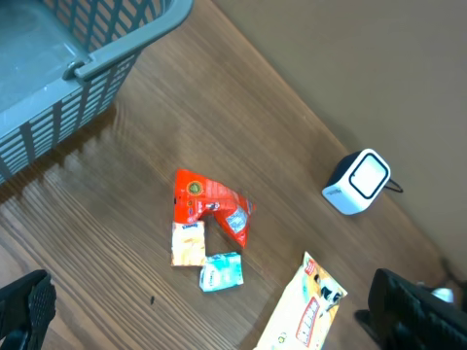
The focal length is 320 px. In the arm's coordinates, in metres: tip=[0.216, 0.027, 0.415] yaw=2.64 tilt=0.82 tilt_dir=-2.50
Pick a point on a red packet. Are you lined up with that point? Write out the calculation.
Red packet: pixel (204, 197)
Spot straight below the gripper: (95, 267)
Error right in the picture ≈ 0.158 m
Error up in the picture ≈ 0.114 m
Picture right, in the arm's axes = (cos(yaw), sin(yaw)) = (cos(2.64), sin(2.64)) = (-0.877, 0.481)
Picture up, in the arm's axes = (-sin(yaw), cos(yaw)) = (-0.481, -0.877)
Move = error right · picture right + error up · picture up = 0.158 · (-0.877, 0.481) + 0.114 · (-0.481, -0.877) = (-0.193, -0.024) m
Goal = tip + move = (0.216, 0.027) + (-0.193, -0.024) = (0.023, 0.003) m
Length of the move = √((-0.193)² + (-0.024)²) = 0.194 m
Lined up (within 0.02 m)? 0.194 ≥ 0.02, so no
